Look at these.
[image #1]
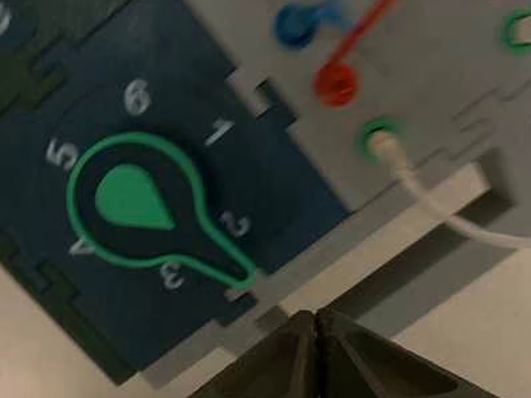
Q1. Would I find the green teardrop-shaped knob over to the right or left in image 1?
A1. left

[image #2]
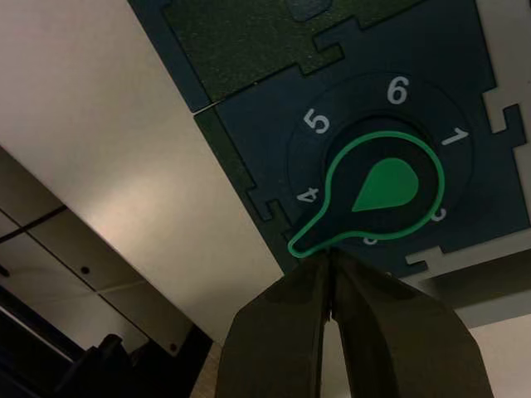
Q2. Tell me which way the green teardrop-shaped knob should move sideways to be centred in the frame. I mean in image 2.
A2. left

